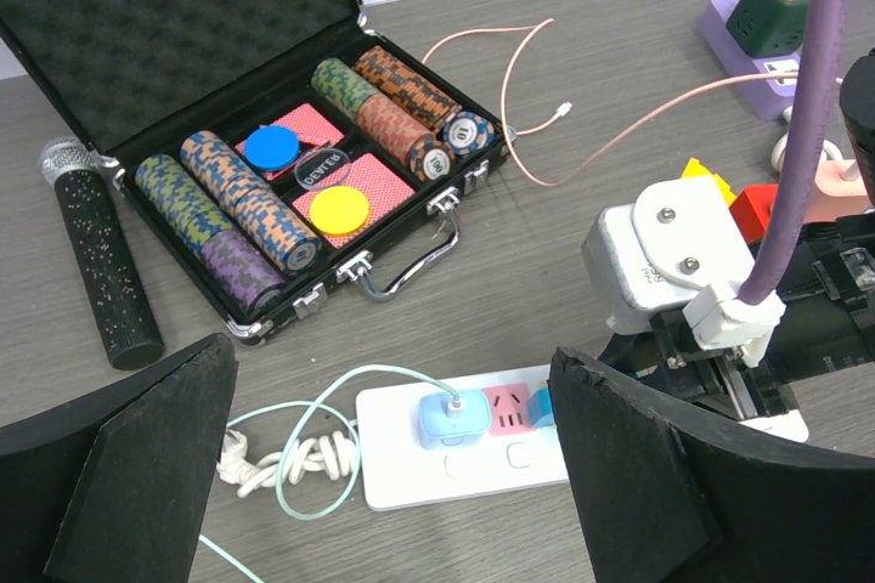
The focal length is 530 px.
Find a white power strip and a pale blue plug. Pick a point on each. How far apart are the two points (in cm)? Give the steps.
White power strip: at (416, 476), depth ≈ 33.7 cm
Pale blue plug: at (451, 430), depth ≈ 30.8 cm
Offset across the image ≈ 4.3 cm
Depth offset = 33.7 - 30.8 = 2.9 cm
Total distance = √(offset across the image² + depth offset²) = √(4.3² + 2.9²) = 5.2 cm
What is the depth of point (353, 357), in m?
0.408
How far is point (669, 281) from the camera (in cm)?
17.0
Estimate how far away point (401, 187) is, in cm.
45.8
